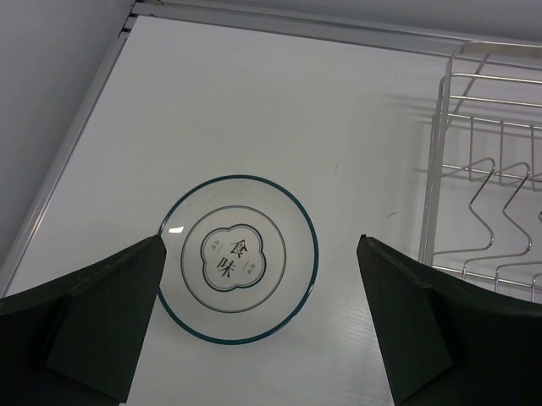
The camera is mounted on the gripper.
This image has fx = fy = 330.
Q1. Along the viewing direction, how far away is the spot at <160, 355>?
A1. 346 mm

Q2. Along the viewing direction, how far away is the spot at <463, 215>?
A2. 357 mm

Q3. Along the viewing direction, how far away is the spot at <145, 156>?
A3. 429 mm

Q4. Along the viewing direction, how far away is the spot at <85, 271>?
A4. 102 mm

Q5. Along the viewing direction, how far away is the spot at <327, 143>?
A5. 405 mm

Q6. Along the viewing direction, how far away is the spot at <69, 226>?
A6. 409 mm

